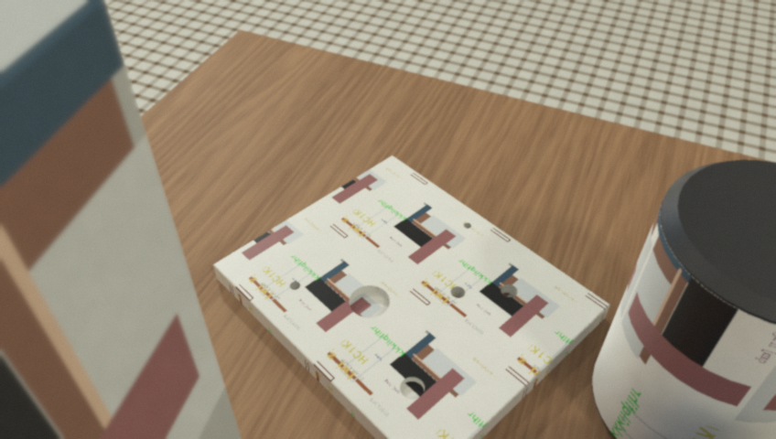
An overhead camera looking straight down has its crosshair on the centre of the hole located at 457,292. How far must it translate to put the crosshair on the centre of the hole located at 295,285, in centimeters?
8
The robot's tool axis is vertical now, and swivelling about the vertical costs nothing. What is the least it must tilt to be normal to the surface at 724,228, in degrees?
0
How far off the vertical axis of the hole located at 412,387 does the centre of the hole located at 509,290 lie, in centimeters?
7
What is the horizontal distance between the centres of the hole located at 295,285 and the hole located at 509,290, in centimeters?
10
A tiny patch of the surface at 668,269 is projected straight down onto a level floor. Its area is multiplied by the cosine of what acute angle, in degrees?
90
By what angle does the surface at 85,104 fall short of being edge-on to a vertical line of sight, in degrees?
0
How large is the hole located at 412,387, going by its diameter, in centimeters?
1
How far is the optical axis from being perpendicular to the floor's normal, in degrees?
45
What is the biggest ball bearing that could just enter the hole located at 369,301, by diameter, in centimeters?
2
